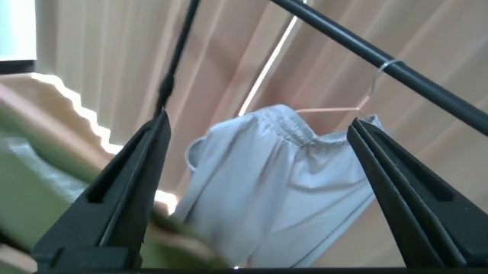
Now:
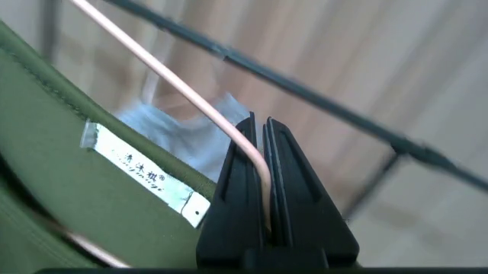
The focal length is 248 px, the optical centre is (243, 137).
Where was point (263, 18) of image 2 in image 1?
[422, 28]
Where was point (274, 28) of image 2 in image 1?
[433, 41]
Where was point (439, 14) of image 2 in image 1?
out of view
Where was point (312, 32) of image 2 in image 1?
out of view
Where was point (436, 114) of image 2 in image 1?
out of view
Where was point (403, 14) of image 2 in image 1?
out of view
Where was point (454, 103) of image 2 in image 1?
out of view
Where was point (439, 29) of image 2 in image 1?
out of view
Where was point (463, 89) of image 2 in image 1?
out of view
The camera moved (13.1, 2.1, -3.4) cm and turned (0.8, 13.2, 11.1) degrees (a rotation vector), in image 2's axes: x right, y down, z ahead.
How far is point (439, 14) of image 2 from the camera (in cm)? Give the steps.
Same point in image 1: out of view, so can't triangulate
Estimated depth: about 48.6 cm
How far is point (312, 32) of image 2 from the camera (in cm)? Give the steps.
Same point in image 1: out of view, so can't triangulate
Estimated depth: about 54.3 cm
